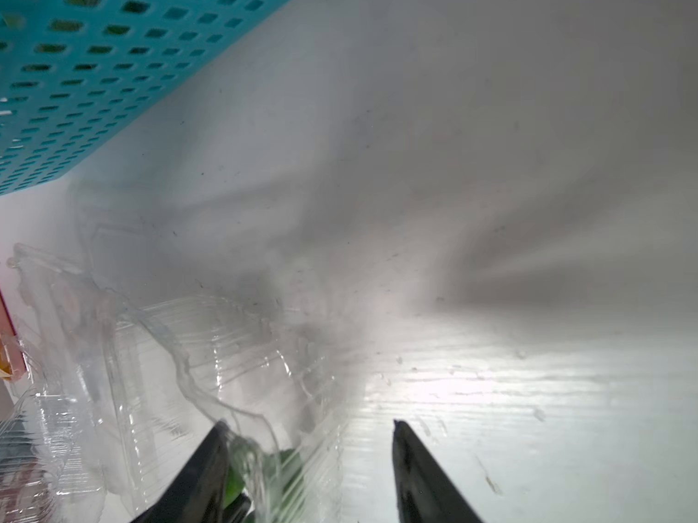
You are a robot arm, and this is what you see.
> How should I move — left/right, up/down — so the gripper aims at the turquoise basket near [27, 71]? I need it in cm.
9.1 centimeters to the left and 9.4 centimeters up, then it's aligned.
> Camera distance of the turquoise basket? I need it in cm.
Close to 9.8 centimeters.
